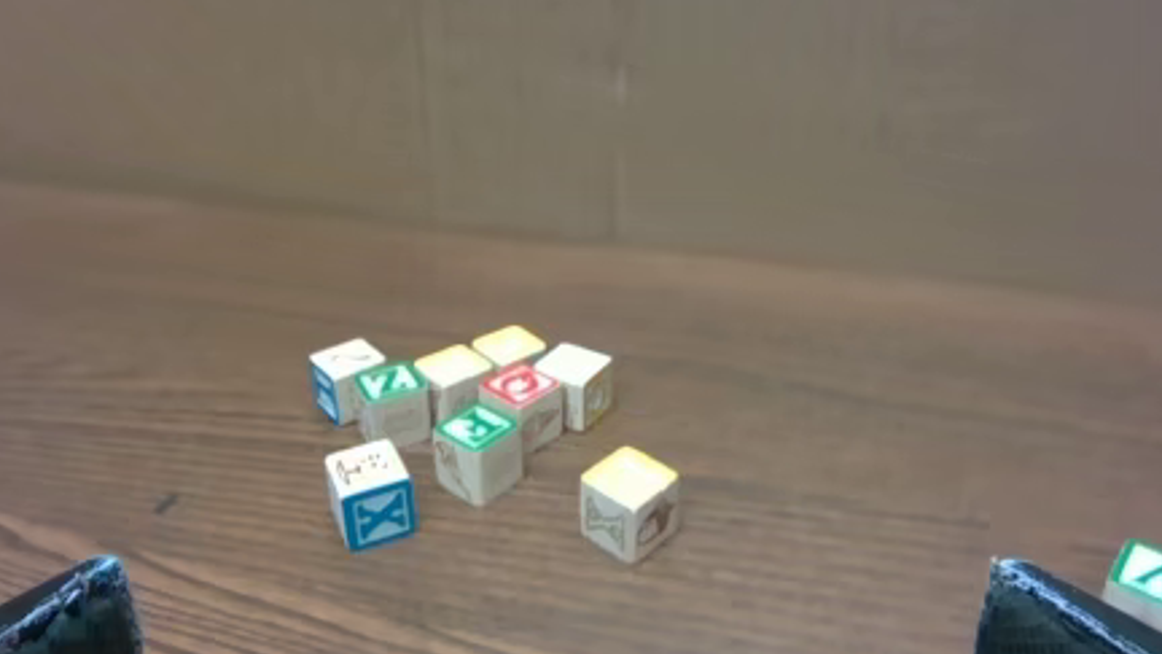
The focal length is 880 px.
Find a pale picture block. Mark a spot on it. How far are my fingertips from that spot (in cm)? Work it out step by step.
Where the fingertips would meet: at (549, 608), depth ≈ 9.5 cm
Pale picture block: at (628, 496), depth ≈ 34.6 cm
Ahead = object depth − fingertip depth = 34.6 − 9.5 = 25.1 cm
Right of the fingertips ≈ 3.1 cm
Down from the fingertips ≈ 4.8 cm
Straight-line distance = √(ahead² + right² + down²) = √(25.1² + 3.1² + 4.8²) = 25.7 cm
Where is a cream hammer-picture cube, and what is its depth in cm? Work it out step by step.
Location: (480, 450)
Edge pixels: (436, 477), (518, 436)
Apparent size = √((518 − 436)² + (477 − 436)²) = 92 px
True size ≈ 4.2 cm
Depth = focal length × true size ÷ apparent size = 880 × 4.2 ÷ 92 = 40.2 cm
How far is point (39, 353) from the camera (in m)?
0.522
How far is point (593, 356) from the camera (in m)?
0.444
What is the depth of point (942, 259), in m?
0.578
